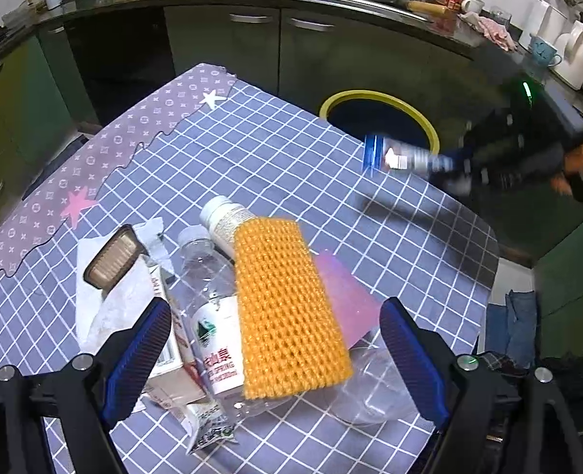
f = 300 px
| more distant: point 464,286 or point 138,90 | Point 138,90. |
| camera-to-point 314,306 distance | 0.193 m. |
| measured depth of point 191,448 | 0.183 m. |
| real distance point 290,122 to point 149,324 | 0.385 m. |
